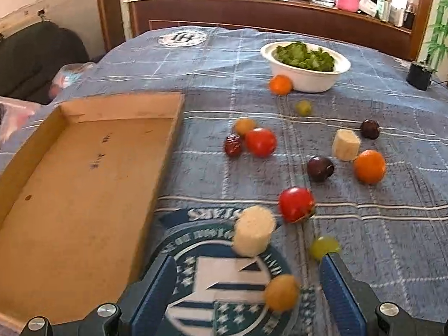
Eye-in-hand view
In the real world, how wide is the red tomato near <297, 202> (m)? 0.031
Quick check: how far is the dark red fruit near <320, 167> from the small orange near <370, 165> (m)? 0.055
